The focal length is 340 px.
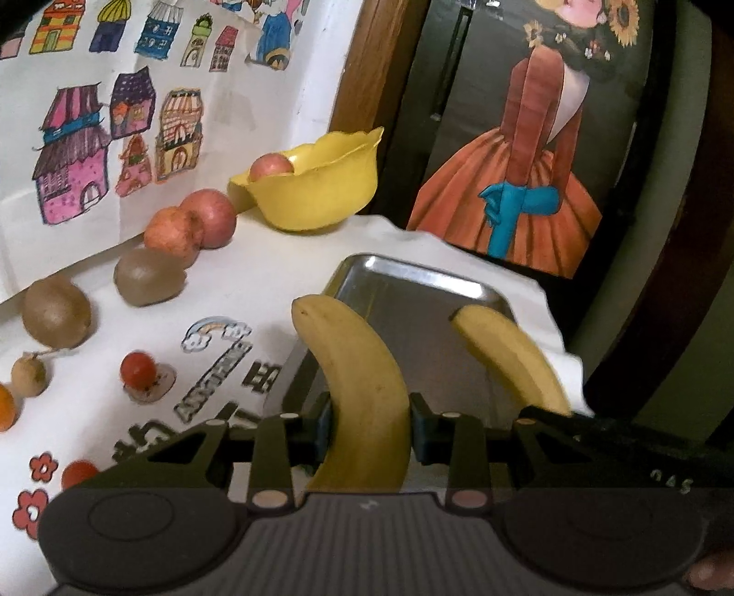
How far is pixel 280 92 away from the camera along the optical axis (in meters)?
0.447

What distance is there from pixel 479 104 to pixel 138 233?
0.778 meters

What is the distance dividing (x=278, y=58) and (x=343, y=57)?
14.7 centimetres

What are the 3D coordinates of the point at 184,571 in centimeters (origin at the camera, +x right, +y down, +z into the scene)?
(-2.9, 4.0, 3.6)

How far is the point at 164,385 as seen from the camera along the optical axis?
0.629 ft

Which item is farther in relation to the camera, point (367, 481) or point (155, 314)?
point (155, 314)

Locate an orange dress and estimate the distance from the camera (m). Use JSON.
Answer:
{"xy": [518, 179], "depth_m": 0.793}

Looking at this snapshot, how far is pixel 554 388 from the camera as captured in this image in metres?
0.166

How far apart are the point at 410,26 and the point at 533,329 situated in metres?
0.622

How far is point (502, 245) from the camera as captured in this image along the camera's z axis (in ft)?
2.964

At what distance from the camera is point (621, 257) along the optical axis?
0.893 m

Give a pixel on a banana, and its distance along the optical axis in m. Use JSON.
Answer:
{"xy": [363, 389], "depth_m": 0.140}

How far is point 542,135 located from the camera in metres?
0.721

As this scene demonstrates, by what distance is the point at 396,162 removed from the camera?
0.768 metres

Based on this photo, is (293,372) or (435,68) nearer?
(293,372)

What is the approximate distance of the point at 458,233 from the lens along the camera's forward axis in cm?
88.0

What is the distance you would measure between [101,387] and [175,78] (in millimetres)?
294

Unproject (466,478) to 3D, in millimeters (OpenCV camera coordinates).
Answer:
(21, 35, 66)

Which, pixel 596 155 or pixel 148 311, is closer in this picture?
pixel 148 311
